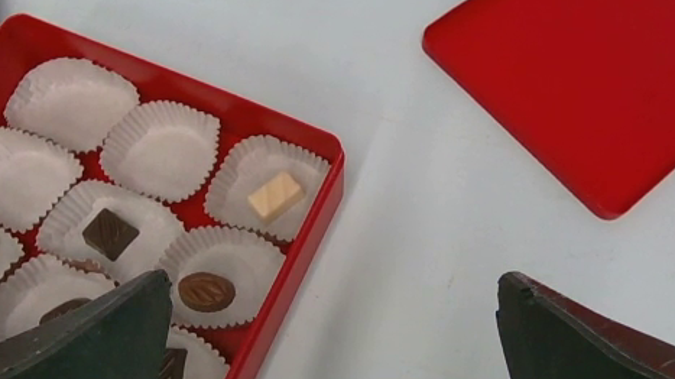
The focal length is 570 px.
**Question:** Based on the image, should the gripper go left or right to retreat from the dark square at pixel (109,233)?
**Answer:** right

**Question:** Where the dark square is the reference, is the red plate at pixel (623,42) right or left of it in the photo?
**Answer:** right

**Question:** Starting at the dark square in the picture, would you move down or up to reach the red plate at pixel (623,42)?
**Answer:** up

